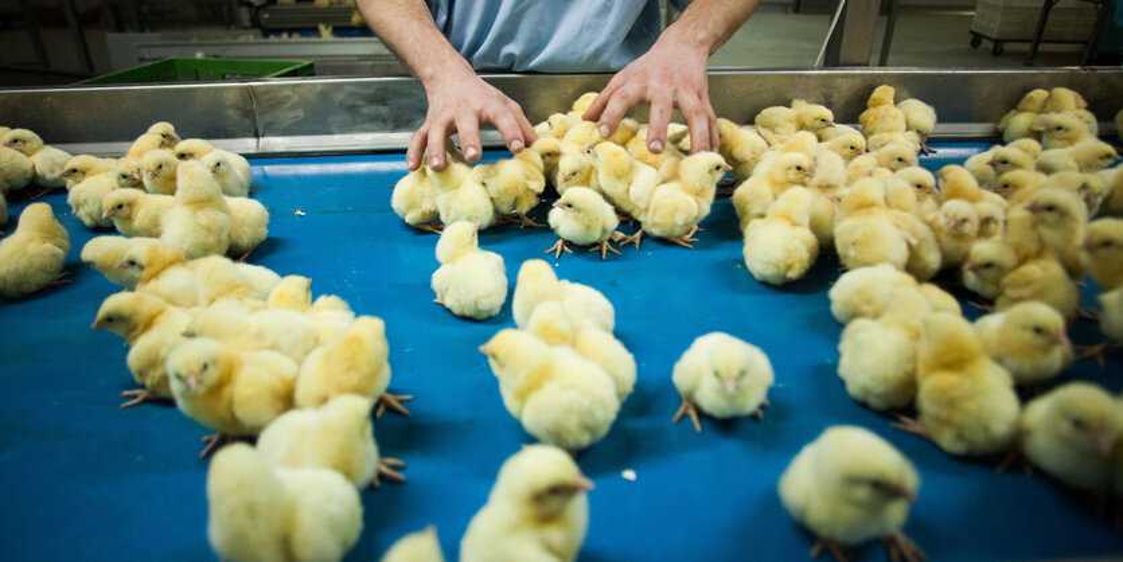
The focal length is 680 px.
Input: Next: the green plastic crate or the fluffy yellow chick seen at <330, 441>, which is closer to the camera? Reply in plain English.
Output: Out of the green plastic crate and the fluffy yellow chick seen at <330, 441>, closest to the camera is the fluffy yellow chick.
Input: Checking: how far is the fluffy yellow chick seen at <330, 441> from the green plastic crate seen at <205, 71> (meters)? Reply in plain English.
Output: The 3D distance between the fluffy yellow chick seen at <330, 441> and the green plastic crate seen at <205, 71> comes to 0.901 m.
